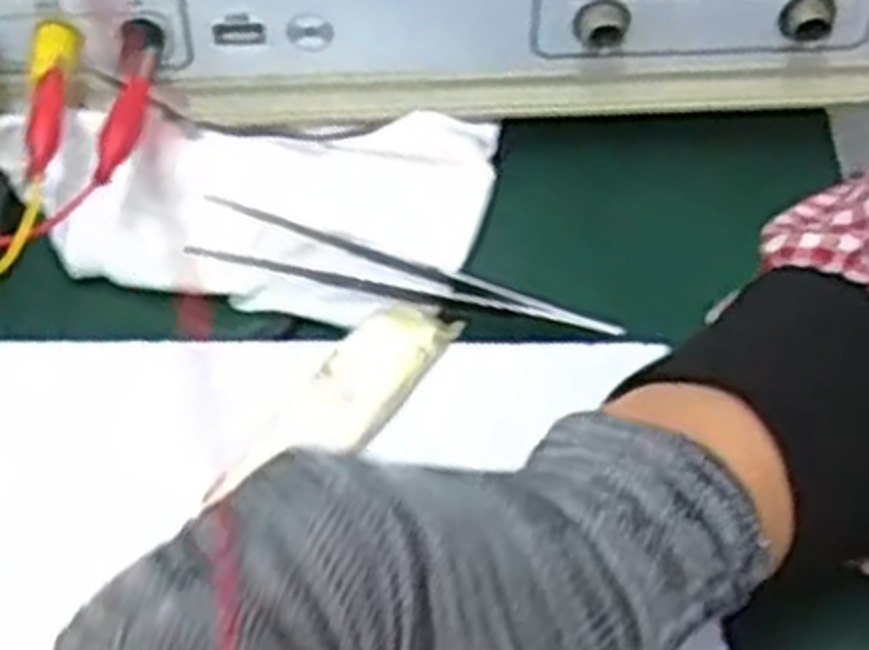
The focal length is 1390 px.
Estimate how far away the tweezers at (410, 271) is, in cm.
39.0
